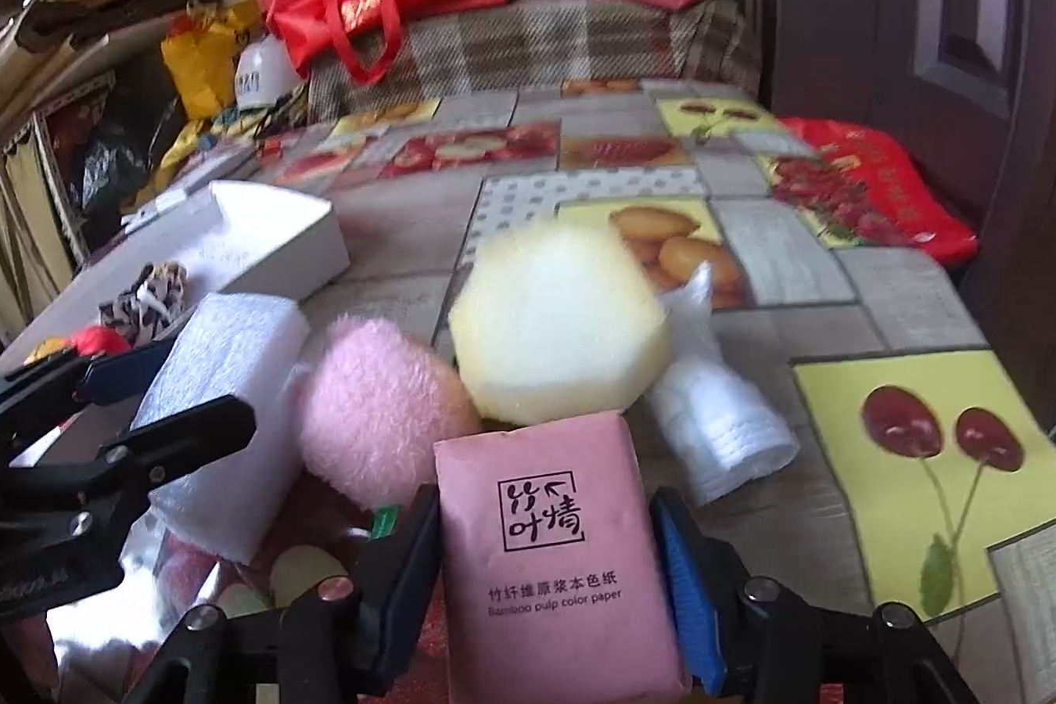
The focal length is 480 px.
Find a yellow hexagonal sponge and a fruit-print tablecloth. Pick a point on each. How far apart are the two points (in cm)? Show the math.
Yellow hexagonal sponge: pixel (562, 328), depth ≈ 12.8 cm
Fruit-print tablecloth: pixel (788, 281), depth ≈ 22.3 cm
Gap across the image ≈ 12.4 cm
Depth gap = 22.3 − 12.8 = 9.5 cm
Straight-line distance = √(gap across the image² + depth gap²) = √(12.4² + 9.5²) = 15.6 cm
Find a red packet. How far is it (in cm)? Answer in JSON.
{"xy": [874, 177], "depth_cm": 49.7}
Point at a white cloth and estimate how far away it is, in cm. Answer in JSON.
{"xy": [720, 421], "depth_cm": 12.8}
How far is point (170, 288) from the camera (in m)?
0.24
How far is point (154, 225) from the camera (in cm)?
32.0
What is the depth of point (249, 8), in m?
0.69
